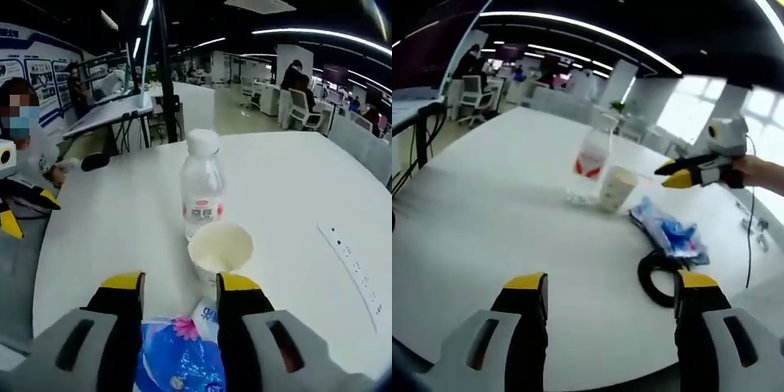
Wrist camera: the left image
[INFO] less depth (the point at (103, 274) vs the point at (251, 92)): The point at (103, 274).
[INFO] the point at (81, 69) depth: 2.78 m.
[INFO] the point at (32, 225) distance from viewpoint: 0.25 m.
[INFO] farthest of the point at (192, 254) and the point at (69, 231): The point at (69, 231).
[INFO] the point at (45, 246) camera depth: 0.25 m.
